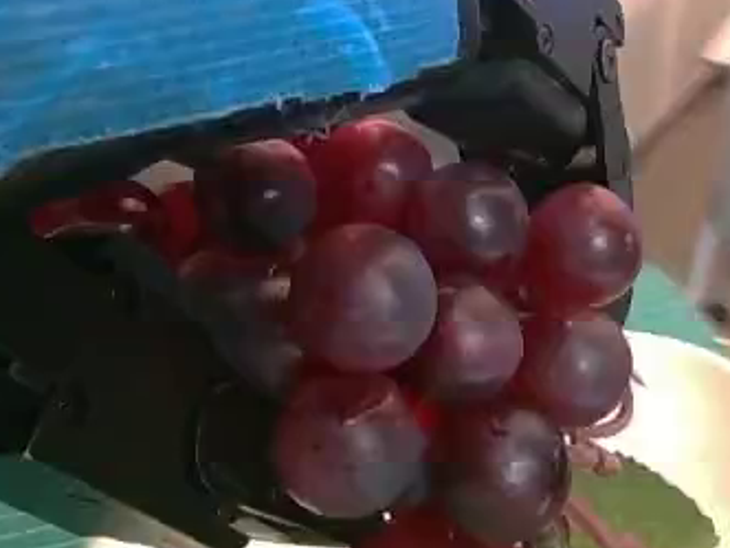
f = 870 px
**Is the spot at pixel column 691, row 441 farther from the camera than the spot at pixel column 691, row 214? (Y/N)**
N

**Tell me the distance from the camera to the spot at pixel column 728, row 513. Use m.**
~0.295 metres

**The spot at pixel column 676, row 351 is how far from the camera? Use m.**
~0.315 metres

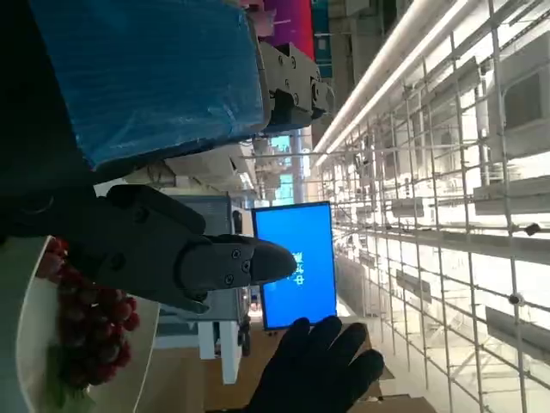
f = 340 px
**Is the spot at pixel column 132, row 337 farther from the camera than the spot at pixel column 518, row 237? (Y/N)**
N

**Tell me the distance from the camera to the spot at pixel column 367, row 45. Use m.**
~5.406 metres

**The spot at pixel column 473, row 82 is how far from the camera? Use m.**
~3.372 metres

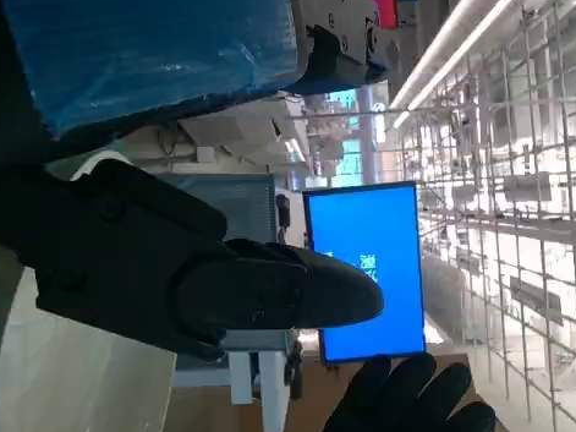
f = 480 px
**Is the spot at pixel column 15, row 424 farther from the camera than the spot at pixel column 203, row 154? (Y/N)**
N

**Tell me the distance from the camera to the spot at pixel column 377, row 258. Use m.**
~1.666 metres

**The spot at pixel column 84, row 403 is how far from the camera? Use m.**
~0.390 metres

